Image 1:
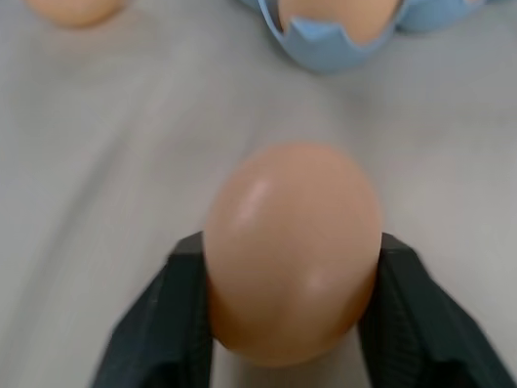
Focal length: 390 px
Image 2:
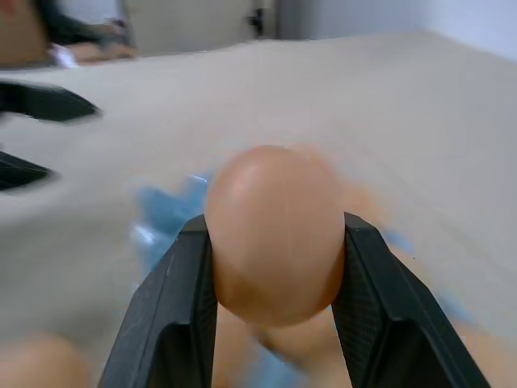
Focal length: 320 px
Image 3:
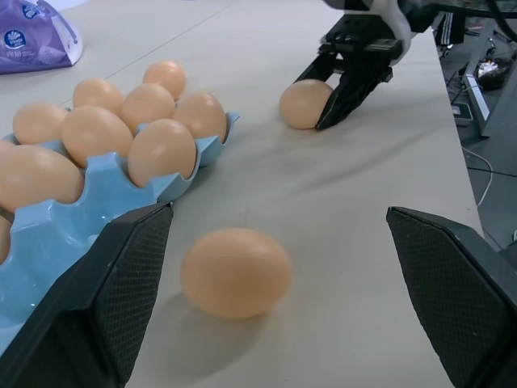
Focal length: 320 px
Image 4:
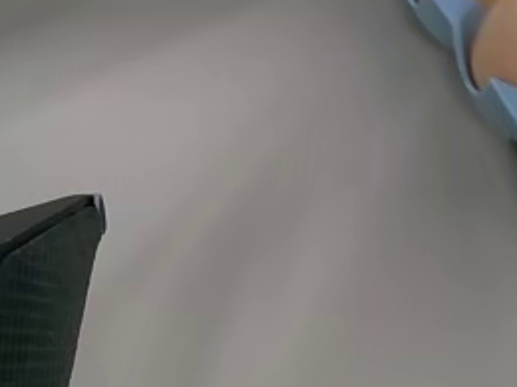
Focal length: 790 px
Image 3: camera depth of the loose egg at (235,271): 5.3 inches
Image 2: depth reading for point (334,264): 2.9 inches
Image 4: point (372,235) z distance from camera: 8.1 inches
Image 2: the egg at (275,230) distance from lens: 2.7 inches
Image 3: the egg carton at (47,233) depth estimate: 6.1 inches
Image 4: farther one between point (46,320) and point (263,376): Point (263,376)
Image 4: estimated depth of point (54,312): 3.4 inches
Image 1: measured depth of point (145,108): 6.1 inches
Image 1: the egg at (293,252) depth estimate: 2.7 inches
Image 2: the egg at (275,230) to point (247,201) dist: 0.4 inches
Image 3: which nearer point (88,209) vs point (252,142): Point (88,209)
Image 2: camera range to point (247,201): 2.8 inches
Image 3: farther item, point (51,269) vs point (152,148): Point (152,148)
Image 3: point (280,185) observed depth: 8.6 inches
